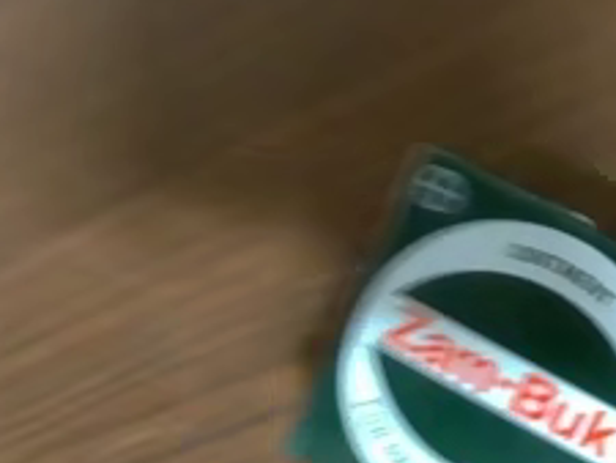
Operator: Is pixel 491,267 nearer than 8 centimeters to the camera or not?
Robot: No
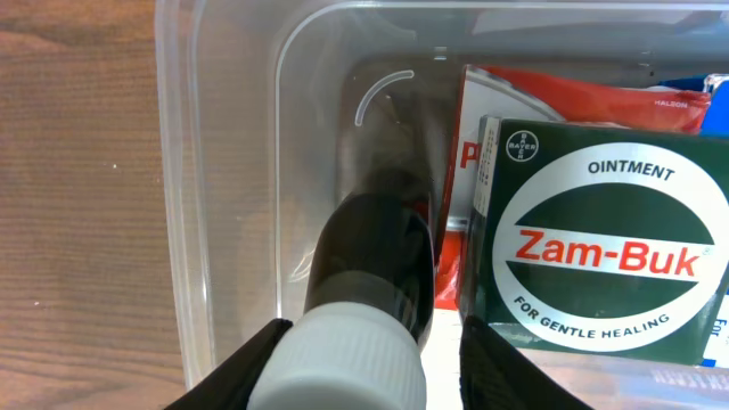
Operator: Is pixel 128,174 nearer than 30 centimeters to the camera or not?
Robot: Yes
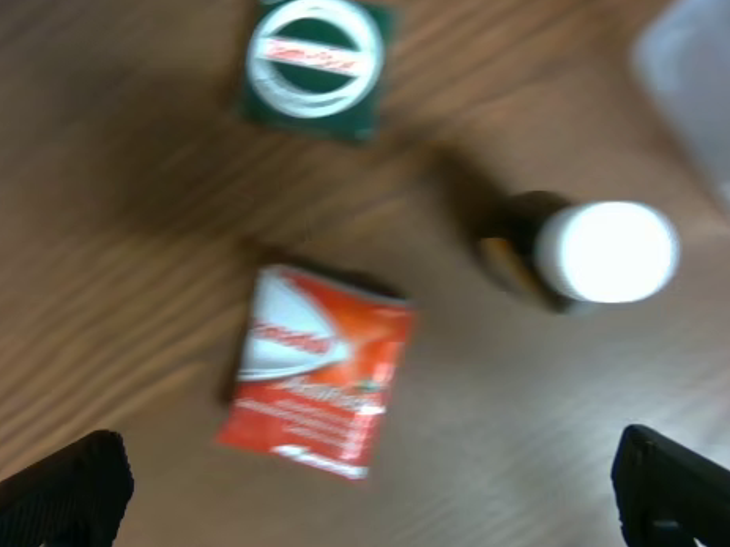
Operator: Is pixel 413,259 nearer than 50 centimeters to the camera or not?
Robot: Yes
